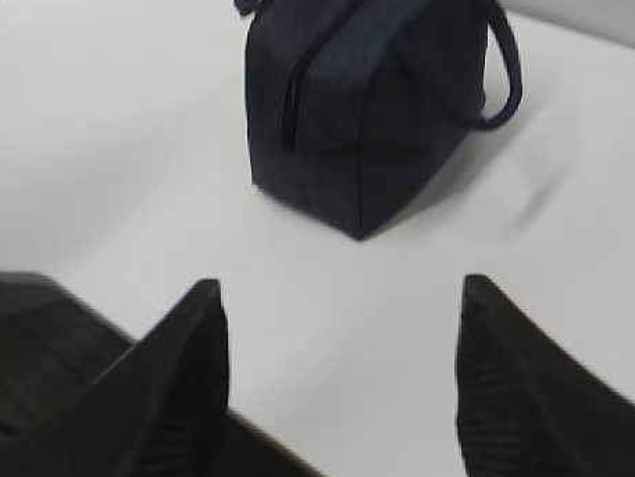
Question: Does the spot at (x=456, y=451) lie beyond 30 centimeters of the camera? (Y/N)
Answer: Y

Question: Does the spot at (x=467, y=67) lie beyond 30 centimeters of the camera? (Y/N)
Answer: Y

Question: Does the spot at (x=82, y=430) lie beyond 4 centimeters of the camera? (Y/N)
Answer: Y

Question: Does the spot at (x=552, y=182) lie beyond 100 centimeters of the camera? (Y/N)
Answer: N

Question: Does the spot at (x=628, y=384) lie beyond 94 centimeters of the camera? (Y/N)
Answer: N

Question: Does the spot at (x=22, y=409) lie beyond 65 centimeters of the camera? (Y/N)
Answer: Y

